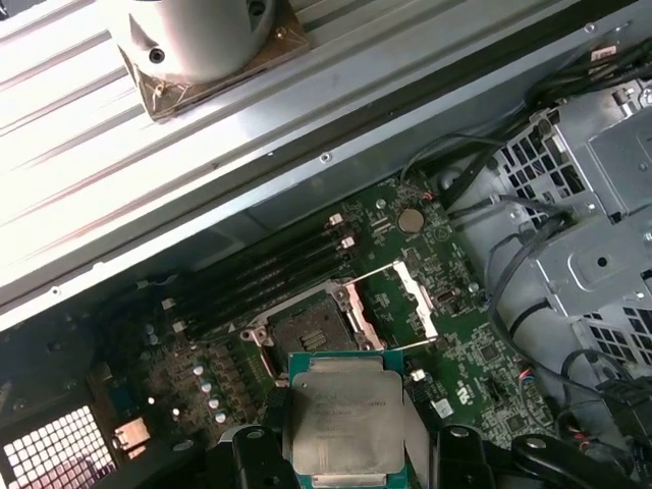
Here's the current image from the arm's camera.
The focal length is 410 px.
> Estimate the camera's range to pixel [85, 333].
Options: 805 mm | 565 mm | 396 mm | 278 mm
278 mm
> Going by depth from the camera, is pixel [642, 144] the nearer one relative to pixel [481, 391]?
Options: Yes | No
Yes
> Compute the norm of the vector from pixel [642, 144] to pixel [374, 328].
Options: 218 mm | 398 mm | 729 mm | 119 mm
218 mm
> How far is pixel [527, 322] from where the picture was taken?
Options: 61 mm | 334 mm | 107 mm | 189 mm
334 mm
> Pixel [374, 328] is how far from the camera?
Options: 70 mm | 325 mm | 117 mm | 195 mm
325 mm
> the depth at pixel [126, 216]?
Options: 359 mm | 183 mm | 93 mm | 47 mm
359 mm
> What's the depth to pixel [250, 290]?
Options: 693 mm | 329 mm
329 mm
